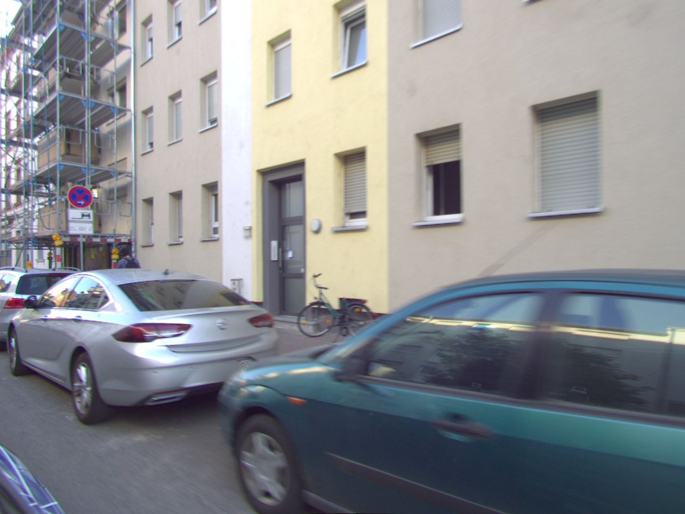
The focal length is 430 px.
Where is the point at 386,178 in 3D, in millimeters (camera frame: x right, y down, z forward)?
(735, -1278, 7112)

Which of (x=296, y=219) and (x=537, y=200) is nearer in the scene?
(x=537, y=200)

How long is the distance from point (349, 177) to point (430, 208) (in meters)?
1.77

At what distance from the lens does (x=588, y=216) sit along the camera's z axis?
200 inches

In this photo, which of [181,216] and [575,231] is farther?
[181,216]

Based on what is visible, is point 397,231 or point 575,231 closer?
point 575,231

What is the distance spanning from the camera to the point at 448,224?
6309 mm

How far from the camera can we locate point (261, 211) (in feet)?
31.6

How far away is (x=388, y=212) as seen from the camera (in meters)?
7.08

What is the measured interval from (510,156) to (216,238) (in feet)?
23.9

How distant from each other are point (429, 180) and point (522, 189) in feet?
5.70

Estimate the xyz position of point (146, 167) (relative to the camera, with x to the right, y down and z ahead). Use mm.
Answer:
(-6030, -2678, 13303)

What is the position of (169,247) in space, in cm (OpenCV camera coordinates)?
(-491, -26, 1231)

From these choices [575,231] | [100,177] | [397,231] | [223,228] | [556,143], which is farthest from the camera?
[100,177]

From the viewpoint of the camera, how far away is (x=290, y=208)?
31.0ft

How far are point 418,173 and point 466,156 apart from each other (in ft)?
2.54

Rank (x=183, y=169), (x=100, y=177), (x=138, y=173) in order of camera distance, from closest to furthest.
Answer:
(x=183, y=169) < (x=138, y=173) < (x=100, y=177)

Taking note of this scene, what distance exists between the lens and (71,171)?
1357cm

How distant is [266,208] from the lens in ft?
31.2

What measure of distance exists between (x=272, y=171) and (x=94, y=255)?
11.4 m

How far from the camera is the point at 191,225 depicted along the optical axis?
11.5 metres

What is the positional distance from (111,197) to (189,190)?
19.8 ft

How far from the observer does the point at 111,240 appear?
15.8 m
